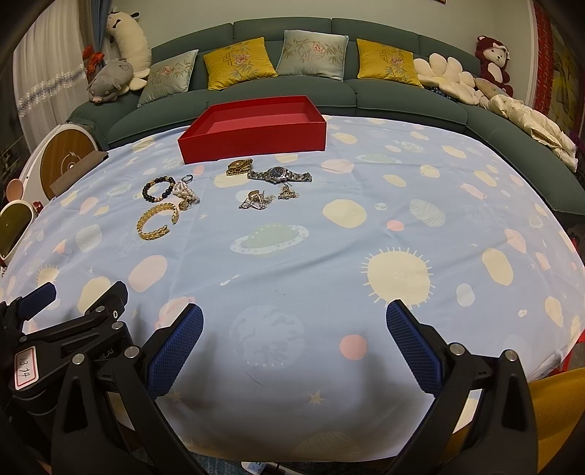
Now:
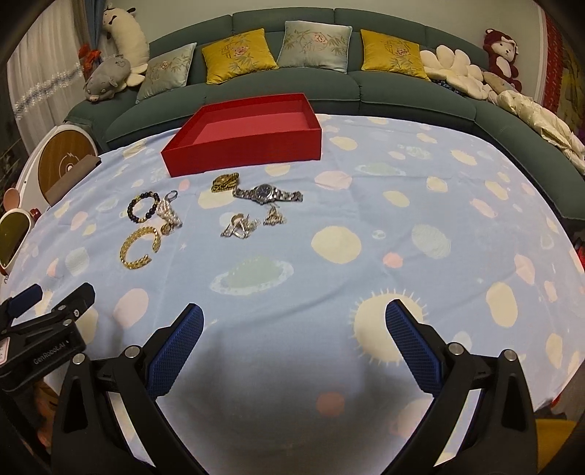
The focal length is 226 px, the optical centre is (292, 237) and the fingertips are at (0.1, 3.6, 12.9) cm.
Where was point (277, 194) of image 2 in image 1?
[289, 175]
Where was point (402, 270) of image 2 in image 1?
[404, 233]
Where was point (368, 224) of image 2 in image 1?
[371, 199]
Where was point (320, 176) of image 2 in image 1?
[326, 162]
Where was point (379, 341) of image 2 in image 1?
[391, 289]
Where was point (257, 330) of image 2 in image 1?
[277, 281]
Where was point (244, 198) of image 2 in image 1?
[258, 179]
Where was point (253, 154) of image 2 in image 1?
[263, 144]
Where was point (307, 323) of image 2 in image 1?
[324, 273]
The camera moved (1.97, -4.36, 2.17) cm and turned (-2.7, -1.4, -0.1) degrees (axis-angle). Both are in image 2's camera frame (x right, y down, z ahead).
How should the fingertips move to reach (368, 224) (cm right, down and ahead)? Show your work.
Same point in image 1: (371, 199)
Lens distortion: too large to triangulate
Depth ≈ 22.5 cm
Right of the camera ≈ 7.9 cm
Down from the camera ≈ -1.3 cm
From the fingertips = (right, down, depth) - fingertips = (7.9, -1.3, 22.5) - (0.1, 3.6, 12.9) = (7.8, -4.9, 9.6) cm
Is that point where the fingertips would close? no
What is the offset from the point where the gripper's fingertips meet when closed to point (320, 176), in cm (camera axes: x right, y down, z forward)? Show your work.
Same point in image 1: (326, 162)
Lens distortion: too large to triangulate
Depth ≈ 28.6 cm
Right of the camera ≈ 3.7 cm
Down from the camera ≈ -7.9 cm
From the fingertips = (right, down, depth) - fingertips = (3.7, -7.9, 28.6) - (0.1, 3.6, 12.9) = (3.6, -11.5, 15.7) cm
Is that point where the fingertips would close? no
